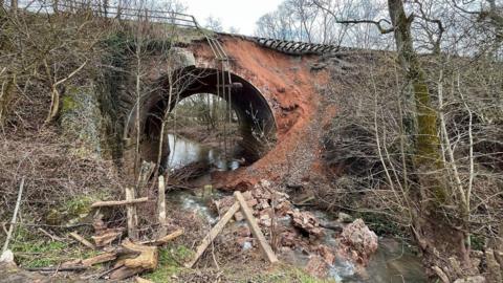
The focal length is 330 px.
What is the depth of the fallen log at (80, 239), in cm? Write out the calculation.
Edges: (70, 232), (95, 248)
True size ≈ 43.9 cm
Size in the image = √((95 - 70)² + (248 - 232)²) = 30 px
Depth = focal length · true size / size in the image = 330 · 43.9 / 30 = 482.9 cm
